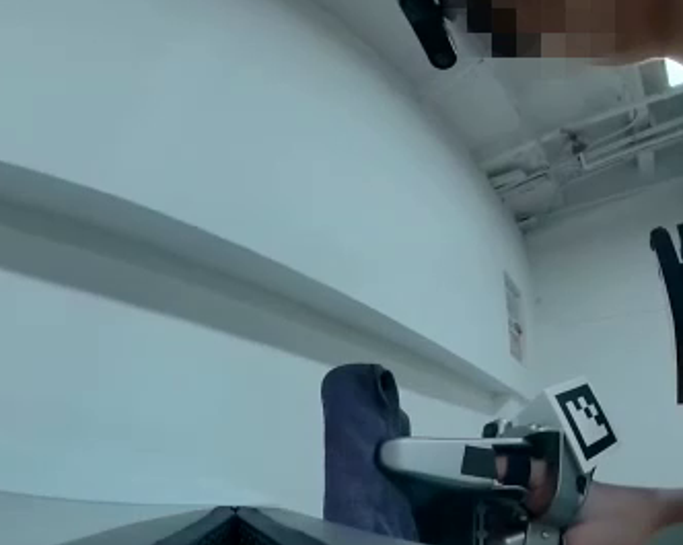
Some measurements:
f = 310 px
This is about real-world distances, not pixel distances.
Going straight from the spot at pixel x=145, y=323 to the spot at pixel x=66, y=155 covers 41 cm.
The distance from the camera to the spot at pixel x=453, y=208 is 179 cm.
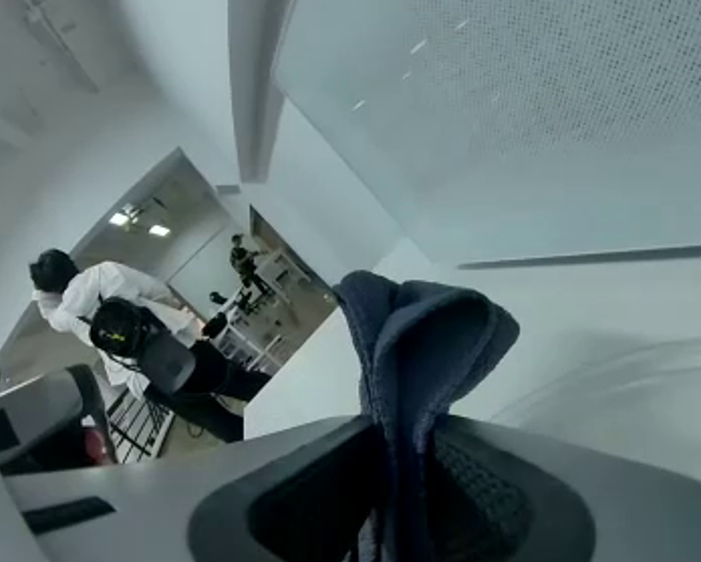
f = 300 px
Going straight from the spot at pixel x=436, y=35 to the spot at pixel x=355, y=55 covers 6 cm.
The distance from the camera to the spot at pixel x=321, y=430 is 9 cm.
